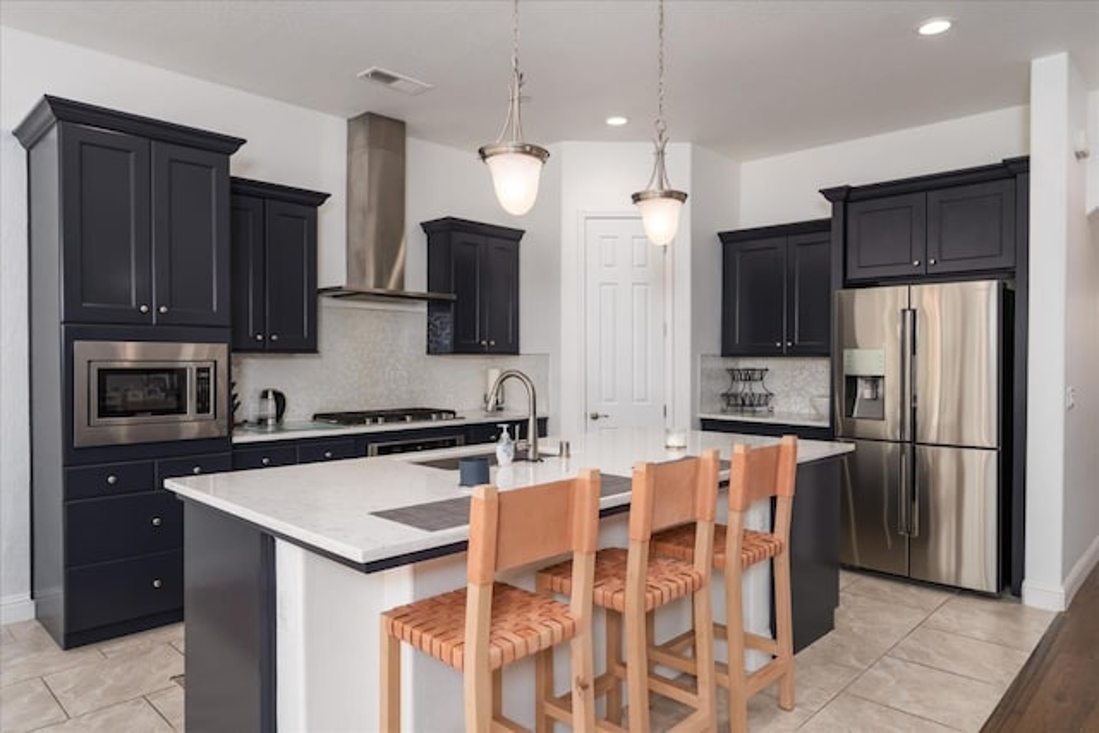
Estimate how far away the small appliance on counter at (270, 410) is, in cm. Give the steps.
Endpoints: (269, 387), (269, 428)
Real size ≈ 24.4 cm
Size in the image = 428 - 387 = 41 px
Focal length ≈ 750 px
Distance from the camera = focal length * real size / size in the image = 750 * 24.4 / 41 = 446.3 cm
